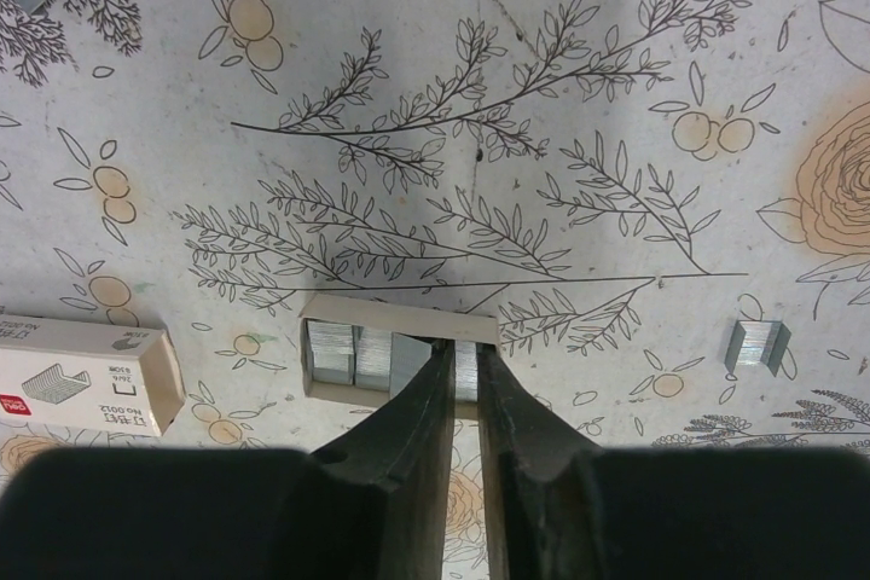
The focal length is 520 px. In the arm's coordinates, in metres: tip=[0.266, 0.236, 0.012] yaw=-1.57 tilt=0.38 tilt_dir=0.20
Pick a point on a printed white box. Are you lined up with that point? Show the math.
Printed white box: pixel (83, 375)
Going straight down, the gripper lands at: (466, 350)
Gap right in the image ~ -0.113 m
Gap up in the image ~ -0.005 m
Image right, in the arm's axes = (cos(yaw), sin(yaw)) = (cos(-1.57), sin(-1.57)) = (0.001, -1.000)
Image up, in the arm's axes = (-sin(yaw), cos(yaw)) = (1.000, 0.001)
Move = gap right * image right + gap up * image up = -0.113 * (0.001, -1.000) + (-0.005) * (1.000, 0.001) = (-0.005, 0.113) m
Target = tip + move = (0.266, 0.236) + (-0.005, 0.113) = (0.261, 0.349) m
Length of the move = sqrt((-0.005)**2 + 0.113**2) = 0.113 m
Lined up (within 0.02 m)? 0.113 >= 0.02, so no
